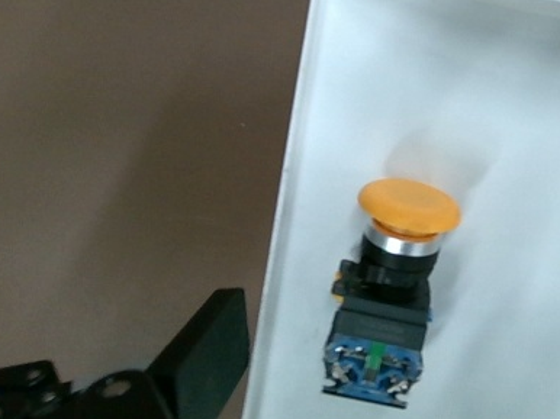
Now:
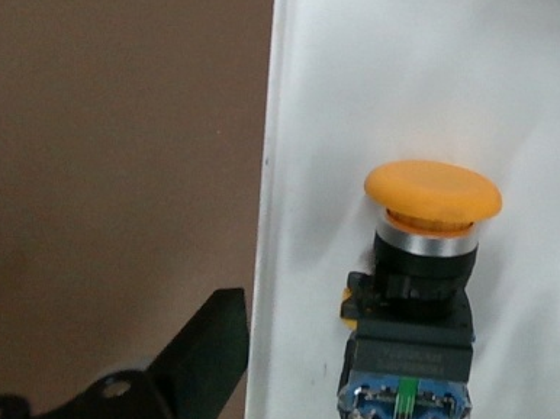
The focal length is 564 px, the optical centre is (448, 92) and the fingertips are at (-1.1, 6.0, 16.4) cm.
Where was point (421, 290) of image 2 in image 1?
[393, 279]
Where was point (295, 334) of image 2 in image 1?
[296, 303]
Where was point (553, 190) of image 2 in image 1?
[508, 213]
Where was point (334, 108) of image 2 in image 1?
[343, 135]
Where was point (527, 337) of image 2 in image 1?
[477, 321]
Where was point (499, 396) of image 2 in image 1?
[447, 363]
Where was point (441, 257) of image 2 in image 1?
[410, 256]
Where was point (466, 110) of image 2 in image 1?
[444, 145]
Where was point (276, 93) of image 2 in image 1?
[298, 119]
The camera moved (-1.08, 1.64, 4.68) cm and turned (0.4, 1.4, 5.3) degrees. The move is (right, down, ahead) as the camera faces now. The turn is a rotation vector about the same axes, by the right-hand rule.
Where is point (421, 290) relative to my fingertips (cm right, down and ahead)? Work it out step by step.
Match in image 1: (393, 279)
Lens distortion: small
Without the rotation = (393, 279) rotated by (-0.4, -1.4, -5.3) degrees = (397, 289)
Shift in x = 397 - 421 = -24 px
Pixels from centre = 397 - 448 = -51 px
Depth = (focal length · move right - pixels from centre · move ahead) / shift = (564 · (-1.08) - (-51) · 4.68) / (-24) = (-609.12 - (-238.68)) / (-24) = -370.44 / (-24) = 15.4 cm
Right of the camera = (x - centre x) · depth / focal length = (421 - 448) · 15.4 / 564 = -0.7 cm
Down from the camera = (y - centre y) · depth / focal length = (290 - 92) · 15.4 / 564 = 5.4 cm
Offset = (right, down, depth) - fingertips = (-0.7, 5.4, 15.4) - (-1.1, 6.0, 16.4) = (0.4, -0.6, -1.0) cm
If I closed now, would that point be between the fingertips? yes
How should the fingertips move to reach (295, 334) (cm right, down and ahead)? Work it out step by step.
Match in image 1: (296, 303)
Lens distortion: small, but the shift is too small to rely on once the turn is undone
Depth ≈ 17.9 cm
Right of the camera = (x - centre x) · depth / focal length = (295 - 448) · 17.9 / 564 = -4.9 cm
Down from the camera = (y - centre y) · depth / focal length = (334 - 92) · 17.9 / 564 = 7.7 cm
Offset = (right, down, depth) - fingertips = (-4.9, 7.7, 17.9) - (-1.1, 6.0, 16.4) = (-3.8, 1.7, 1.5) cm
If I closed now, would that point be between the fingertips? no
